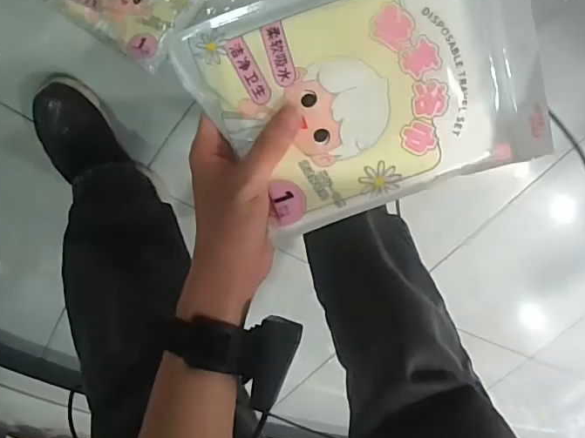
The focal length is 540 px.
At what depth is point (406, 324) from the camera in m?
0.494

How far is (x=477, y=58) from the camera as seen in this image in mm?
353

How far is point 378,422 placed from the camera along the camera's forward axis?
0.496 meters

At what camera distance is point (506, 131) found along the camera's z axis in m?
0.381

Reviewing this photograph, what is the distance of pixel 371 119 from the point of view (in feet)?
1.193

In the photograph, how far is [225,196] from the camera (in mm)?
371

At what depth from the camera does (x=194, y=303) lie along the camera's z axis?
37.8cm

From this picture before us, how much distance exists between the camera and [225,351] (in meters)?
0.379

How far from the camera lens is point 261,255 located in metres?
0.396
